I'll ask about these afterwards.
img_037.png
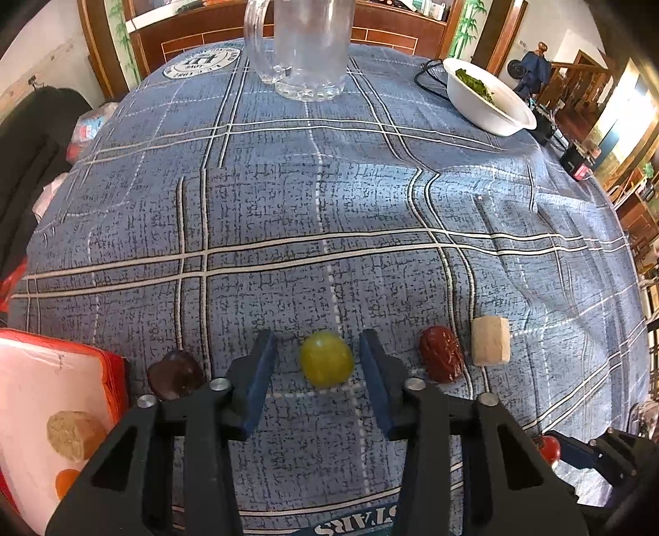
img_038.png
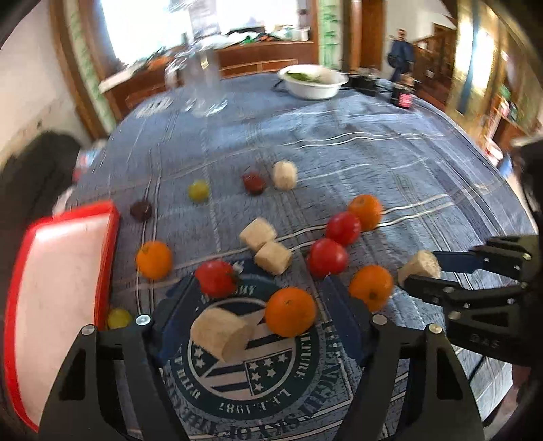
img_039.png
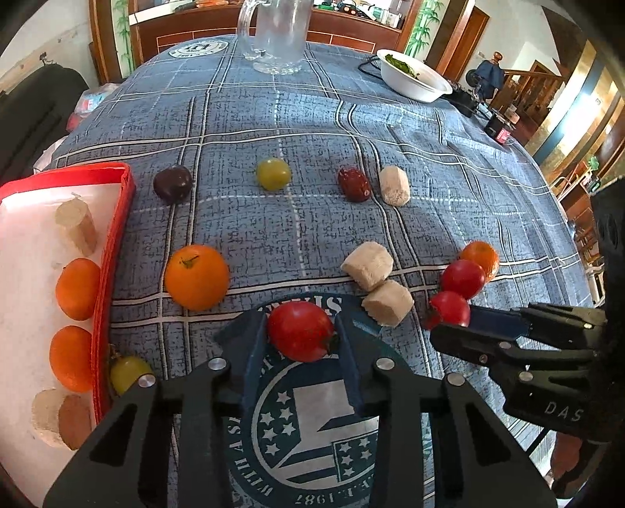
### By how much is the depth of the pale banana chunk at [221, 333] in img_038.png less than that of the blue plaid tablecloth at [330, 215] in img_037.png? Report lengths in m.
0.042 meters

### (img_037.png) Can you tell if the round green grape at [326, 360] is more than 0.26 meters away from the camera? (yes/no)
No

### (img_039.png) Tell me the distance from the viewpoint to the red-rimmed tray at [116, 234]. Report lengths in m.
Approx. 0.113 meters

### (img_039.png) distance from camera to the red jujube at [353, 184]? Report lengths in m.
Approx. 0.172 meters

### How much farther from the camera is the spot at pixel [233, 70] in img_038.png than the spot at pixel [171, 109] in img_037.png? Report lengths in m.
0.650 meters

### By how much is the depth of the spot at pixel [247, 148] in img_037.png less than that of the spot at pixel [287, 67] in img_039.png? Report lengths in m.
0.103 meters

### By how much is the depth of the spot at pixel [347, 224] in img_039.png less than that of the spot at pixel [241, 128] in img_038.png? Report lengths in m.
0.132 meters

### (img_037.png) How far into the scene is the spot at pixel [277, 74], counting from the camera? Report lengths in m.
Approx. 0.191 meters

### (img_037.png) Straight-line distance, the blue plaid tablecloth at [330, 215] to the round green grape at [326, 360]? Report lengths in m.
Approx. 0.092 meters

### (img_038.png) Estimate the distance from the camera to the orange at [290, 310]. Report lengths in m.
Approx. 0.128 meters

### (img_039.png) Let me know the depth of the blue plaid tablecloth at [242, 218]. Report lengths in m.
Approx. 0.156 meters

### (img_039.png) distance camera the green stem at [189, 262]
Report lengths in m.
Approx. 0.109 meters

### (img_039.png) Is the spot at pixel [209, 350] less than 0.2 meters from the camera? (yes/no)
Yes

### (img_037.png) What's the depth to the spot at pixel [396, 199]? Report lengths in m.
Approx. 0.169 meters

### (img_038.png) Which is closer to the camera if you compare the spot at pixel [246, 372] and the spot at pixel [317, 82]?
The spot at pixel [246, 372]

